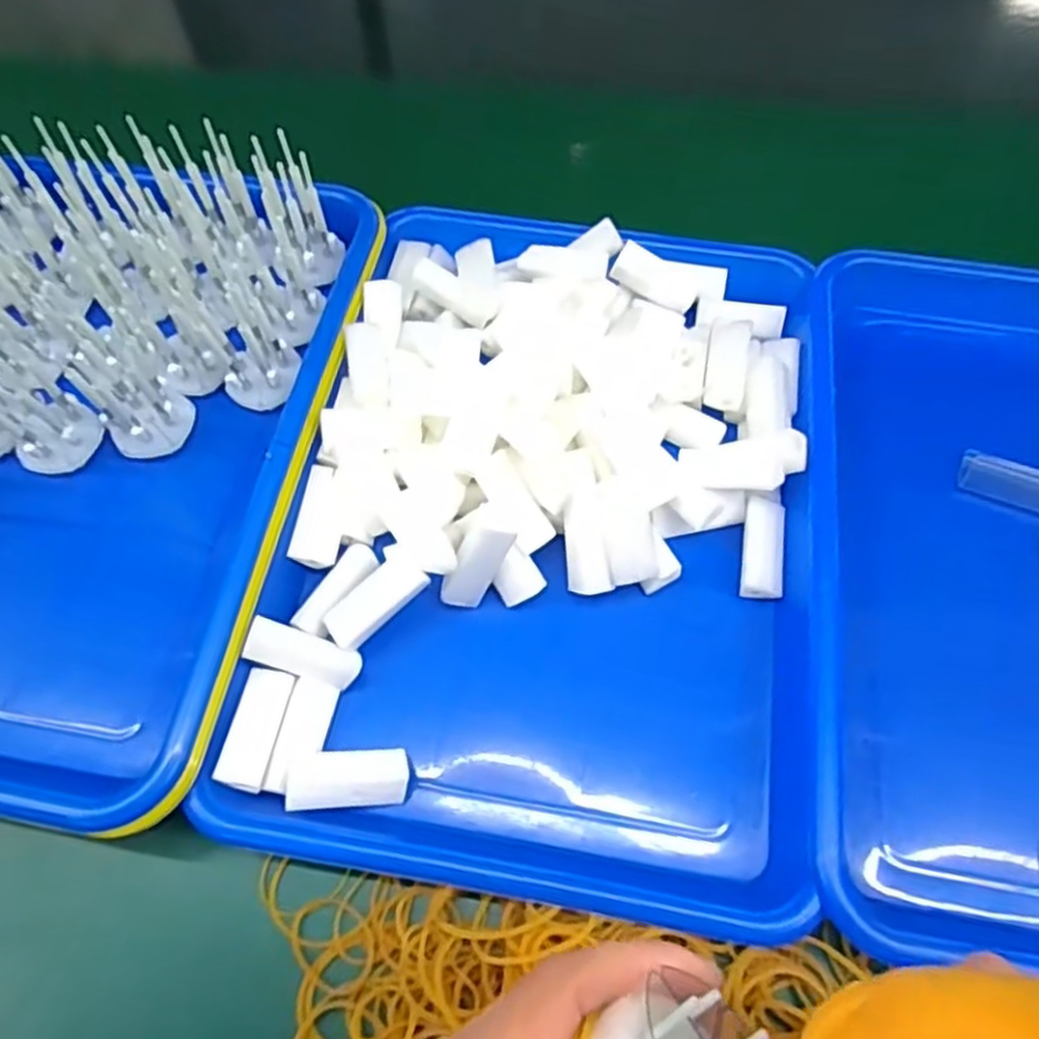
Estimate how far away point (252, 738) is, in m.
0.301
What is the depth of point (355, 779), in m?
0.294
